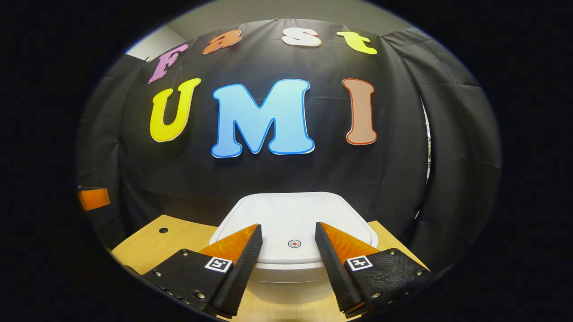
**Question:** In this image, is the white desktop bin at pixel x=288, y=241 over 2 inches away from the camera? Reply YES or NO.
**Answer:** YES

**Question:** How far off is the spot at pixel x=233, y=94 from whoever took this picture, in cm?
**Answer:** 40.4 centimetres

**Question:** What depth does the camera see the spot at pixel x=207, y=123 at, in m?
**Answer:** 0.427 metres

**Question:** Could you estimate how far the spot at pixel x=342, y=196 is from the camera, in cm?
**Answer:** 52.0 centimetres

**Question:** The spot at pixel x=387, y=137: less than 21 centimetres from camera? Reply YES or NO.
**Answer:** NO

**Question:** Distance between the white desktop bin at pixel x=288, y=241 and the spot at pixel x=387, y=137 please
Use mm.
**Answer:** 585 millimetres

